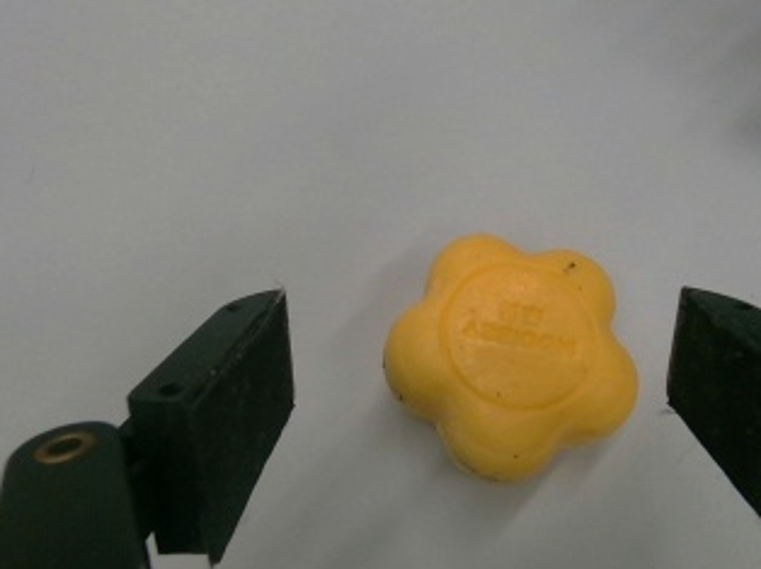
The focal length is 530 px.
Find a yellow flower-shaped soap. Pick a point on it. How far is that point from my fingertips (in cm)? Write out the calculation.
Where the fingertips would meet: pixel (474, 320), depth ≈ 11.2 cm
Yellow flower-shaped soap: pixel (510, 366), depth ≈ 12.4 cm
Ahead = object depth - fingertip depth = 12.4 - 11.2 = 1.2 cm
Right of the fingertips ≈ 1.0 cm
Down from the fingertips ≈ 1.2 cm
Straight-line distance = √(ahead² + right² + down²) = √(1.2² + 1.0² + 1.2²) = 2.0 cm
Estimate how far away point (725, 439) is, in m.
0.081
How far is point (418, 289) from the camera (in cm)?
17.0
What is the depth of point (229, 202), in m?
0.182
